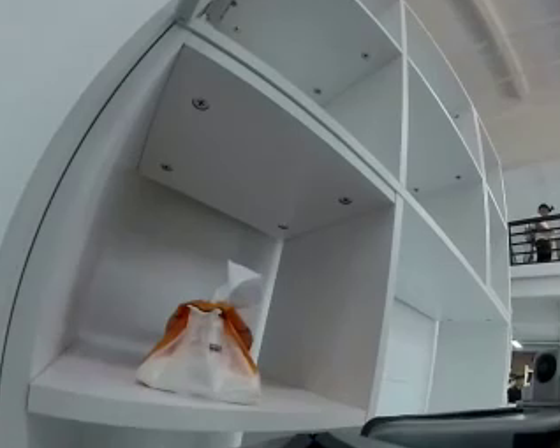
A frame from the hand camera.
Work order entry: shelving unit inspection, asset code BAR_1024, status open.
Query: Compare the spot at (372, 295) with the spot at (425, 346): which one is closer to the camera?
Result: The spot at (372, 295)
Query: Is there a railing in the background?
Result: Yes, there is a dark railing in the background on the right.
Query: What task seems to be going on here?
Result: The robot seems to be picking up or placing a package on a shelf.
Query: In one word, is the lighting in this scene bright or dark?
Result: Bright
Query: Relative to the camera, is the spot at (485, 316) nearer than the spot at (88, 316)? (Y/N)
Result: N
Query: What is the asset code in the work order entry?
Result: The asset code is BAR_1024.
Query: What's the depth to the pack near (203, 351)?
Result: 149 mm
